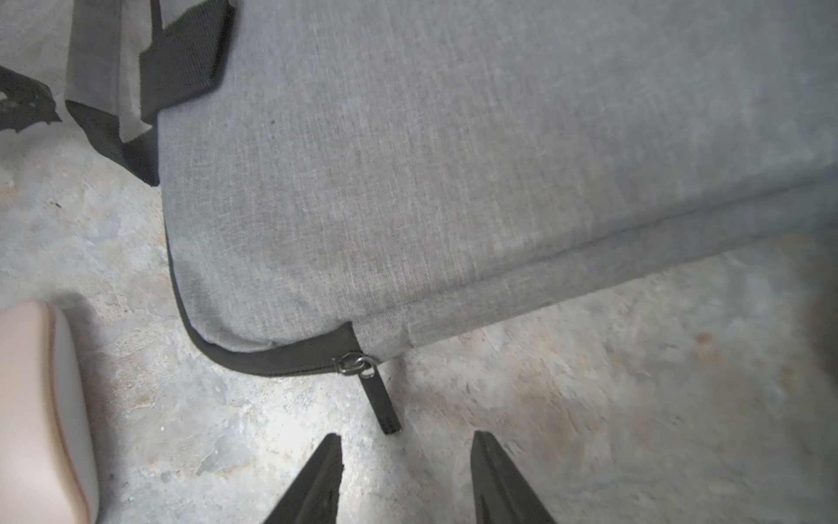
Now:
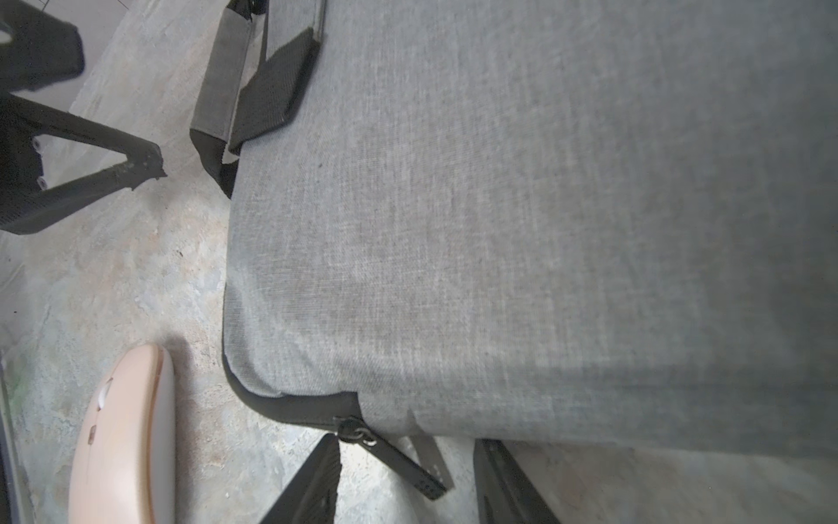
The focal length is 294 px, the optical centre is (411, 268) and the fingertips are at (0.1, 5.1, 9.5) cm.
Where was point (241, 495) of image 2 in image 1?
[180, 423]
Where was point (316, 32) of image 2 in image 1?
out of view
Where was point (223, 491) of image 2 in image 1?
[157, 426]
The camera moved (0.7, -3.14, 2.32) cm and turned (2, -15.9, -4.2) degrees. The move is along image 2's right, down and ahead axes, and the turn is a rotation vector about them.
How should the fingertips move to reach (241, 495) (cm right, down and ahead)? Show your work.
In image 1: (180, 423)
Lens distortion: small
Corrected for the turn = (180, 423) rotated by (-2, 15.9, 4.2) degrees = (279, 399)
Shift in y = 399 - 495 = -96 px
Pixels from centre = 399 - 268 = 131 px
Depth = (focal length * move down - pixels from centre * move ahead) / shift = (294 * (-3.14) - 131 * 2.32) / (-96) = (-923.16 - 303.92) / (-96) = -1227.08 / (-96) = 12.8 cm
Right of the camera ~ -7.4 cm
Down from the camera ~ 9.2 cm
Offset = (right, down, depth) - fingertips = (-7.4, 9.2, 12.8) - (0.1, 5.1, 9.5) = (-7.5, 4.1, 3.3) cm
Would closing now pinch that exact spot? no
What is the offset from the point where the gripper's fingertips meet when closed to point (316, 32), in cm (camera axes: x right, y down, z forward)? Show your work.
In image 1: out of view, so can't triangulate
Depth ~ 13.4 cm
Right of the camera ~ -4.3 cm
Down from the camera ~ -10.1 cm
Offset = (right, down, depth) - fingertips = (-4.3, -10.1, 13.4) - (0.1, 5.1, 9.5) = (-4.4, -15.2, 3.9) cm
Would closing now pinch that exact spot? no
